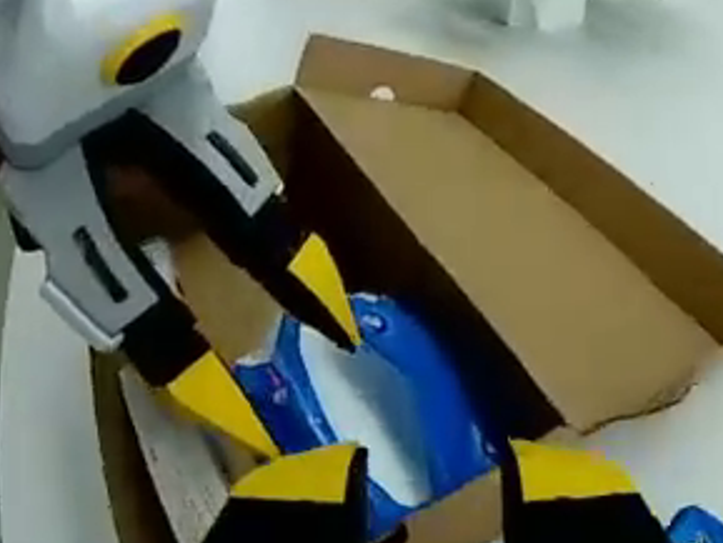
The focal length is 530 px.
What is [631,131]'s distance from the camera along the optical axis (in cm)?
41.4

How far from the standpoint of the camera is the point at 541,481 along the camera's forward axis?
87mm

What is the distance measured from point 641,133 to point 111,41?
437mm

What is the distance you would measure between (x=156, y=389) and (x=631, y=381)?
0.577 ft

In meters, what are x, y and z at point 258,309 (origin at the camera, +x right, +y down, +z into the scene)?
(-0.065, 0.024, 0.330)

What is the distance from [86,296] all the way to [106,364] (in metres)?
0.083

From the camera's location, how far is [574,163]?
1.070 ft

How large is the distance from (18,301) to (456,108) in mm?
404

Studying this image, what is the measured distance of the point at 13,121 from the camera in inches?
4.57

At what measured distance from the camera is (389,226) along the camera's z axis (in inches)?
10.05

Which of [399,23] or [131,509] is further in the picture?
[399,23]

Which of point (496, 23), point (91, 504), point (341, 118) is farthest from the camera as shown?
point (496, 23)

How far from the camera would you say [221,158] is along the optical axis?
0.187 meters

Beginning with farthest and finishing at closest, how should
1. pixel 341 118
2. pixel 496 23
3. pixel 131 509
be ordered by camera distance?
1. pixel 496 23
2. pixel 341 118
3. pixel 131 509

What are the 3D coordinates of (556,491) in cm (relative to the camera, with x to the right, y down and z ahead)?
(3.3, 3.9, 8.2)

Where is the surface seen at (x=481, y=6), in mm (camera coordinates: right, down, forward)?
(167, -382, 677)

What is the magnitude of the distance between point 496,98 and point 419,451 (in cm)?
29.1

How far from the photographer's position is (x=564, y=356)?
18.9 centimetres

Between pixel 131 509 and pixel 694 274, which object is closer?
pixel 131 509

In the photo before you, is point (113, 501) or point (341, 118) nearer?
point (113, 501)

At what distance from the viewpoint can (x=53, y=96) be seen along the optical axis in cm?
11.4

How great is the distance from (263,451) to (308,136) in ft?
0.745

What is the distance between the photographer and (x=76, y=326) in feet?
0.497
